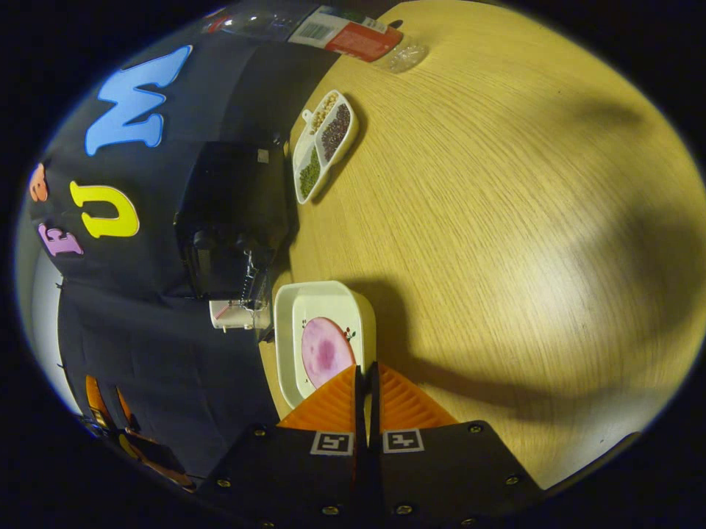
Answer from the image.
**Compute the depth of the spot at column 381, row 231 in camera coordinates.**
18.6 cm

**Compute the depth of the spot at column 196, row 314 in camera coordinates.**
85.1 cm

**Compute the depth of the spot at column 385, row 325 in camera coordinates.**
18.0 cm

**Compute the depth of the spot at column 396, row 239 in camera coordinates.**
17.1 cm

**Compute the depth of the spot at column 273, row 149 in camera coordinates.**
42.1 cm

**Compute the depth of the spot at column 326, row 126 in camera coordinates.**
24.9 cm

